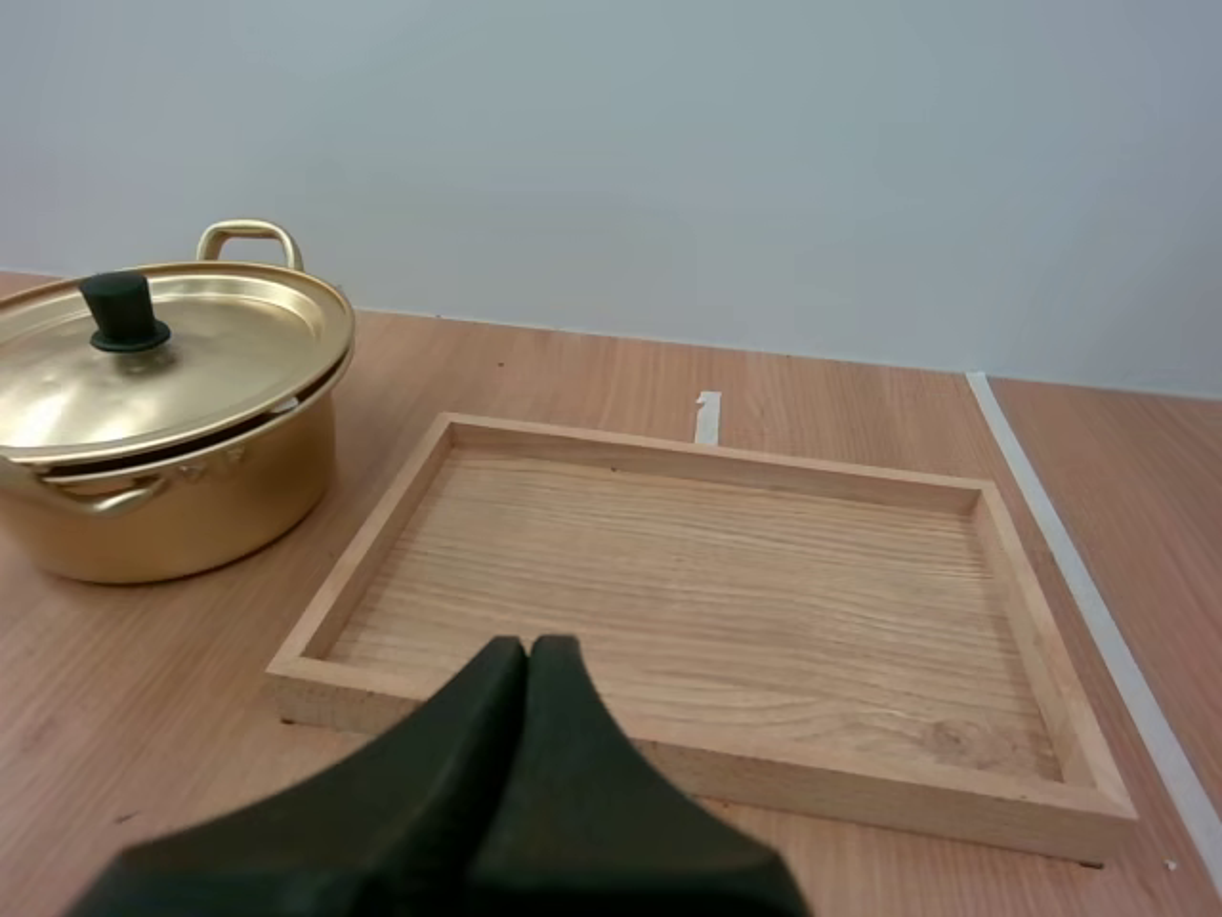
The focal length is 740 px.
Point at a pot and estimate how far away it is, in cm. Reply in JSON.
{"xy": [163, 430], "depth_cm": 25.2}
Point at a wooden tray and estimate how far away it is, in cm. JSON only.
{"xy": [707, 575], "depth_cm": 29.7}
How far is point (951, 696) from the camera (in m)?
0.253
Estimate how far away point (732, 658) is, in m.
0.264
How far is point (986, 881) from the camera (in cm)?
21.0
